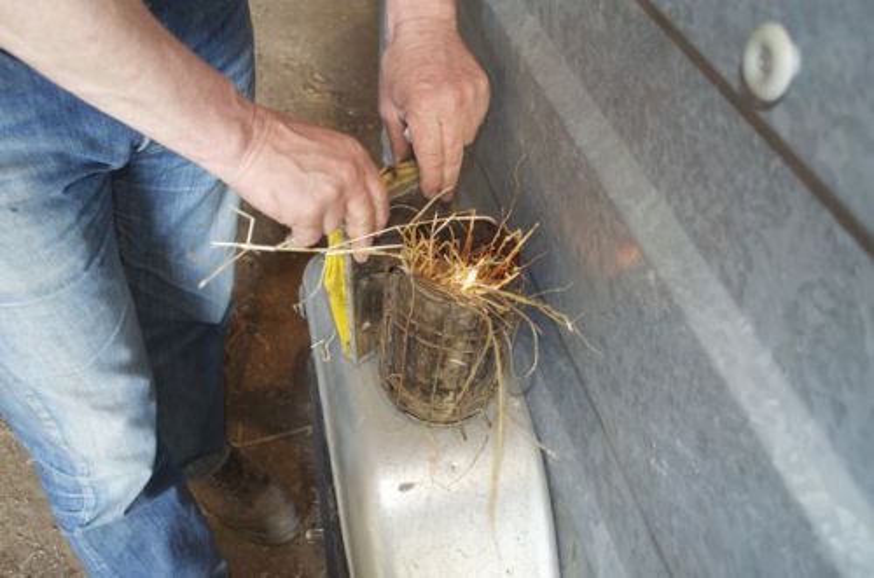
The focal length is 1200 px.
(1) Depth-wise, how much farther is the rusty metal cylinder seen at (436,351) than the point at (717,77)?
a) 0.3 m
b) 0.6 m
Solution: a
(2) Can you tell me which is farther away, the point at (331,374) or the dark boot seen at (247,502)?
a) the point at (331,374)
b) the dark boot seen at (247,502)
Solution: b
(3) Who is nearer to the camera, the point at (196,283) or the point at (44,318)?
a) the point at (196,283)
b) the point at (44,318)
Solution: b
(4) If you stretched a string from the dark boot seen at (247,502) straight to the rusty metal cylinder seen at (436,351), how long would it be?
a) 2.2 m
b) 1.4 m
c) 0.6 m
d) 0.9 m
Solution: c
